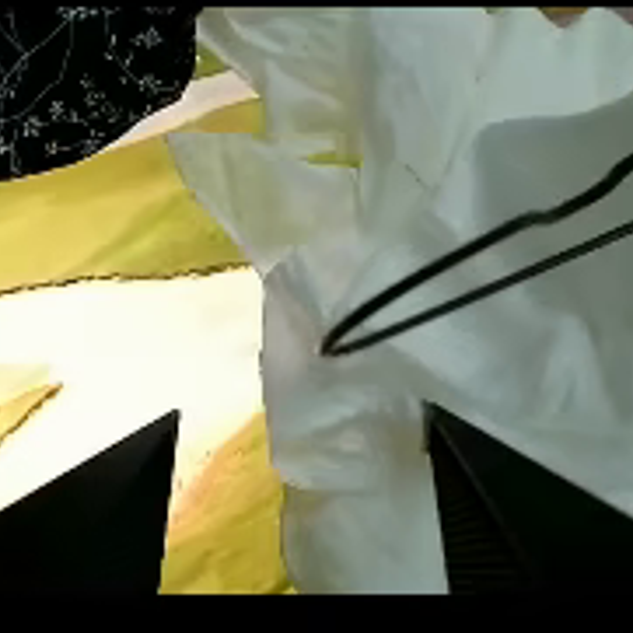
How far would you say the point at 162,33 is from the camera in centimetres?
39.2

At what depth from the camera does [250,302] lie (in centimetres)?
41.8

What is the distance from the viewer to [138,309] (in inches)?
15.42

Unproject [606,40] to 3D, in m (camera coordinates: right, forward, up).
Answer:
(0.172, 0.506, 0.164)

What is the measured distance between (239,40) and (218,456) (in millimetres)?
214

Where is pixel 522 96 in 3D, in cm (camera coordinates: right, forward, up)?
(11.7, 48.1, 12.5)

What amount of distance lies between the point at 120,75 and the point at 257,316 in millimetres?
131

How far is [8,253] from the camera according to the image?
372mm

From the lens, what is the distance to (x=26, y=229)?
37.6cm

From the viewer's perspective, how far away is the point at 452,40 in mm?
461

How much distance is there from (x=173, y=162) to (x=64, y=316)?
92 mm

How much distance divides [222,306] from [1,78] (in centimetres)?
14.3

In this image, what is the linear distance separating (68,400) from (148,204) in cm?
10.1

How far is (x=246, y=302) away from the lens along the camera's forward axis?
1.369 feet

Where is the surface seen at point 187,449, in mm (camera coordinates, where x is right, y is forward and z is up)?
(-60, 388, -62)

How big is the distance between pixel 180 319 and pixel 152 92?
110 mm

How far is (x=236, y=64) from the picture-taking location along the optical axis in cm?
43.6

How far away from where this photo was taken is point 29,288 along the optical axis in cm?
37.4
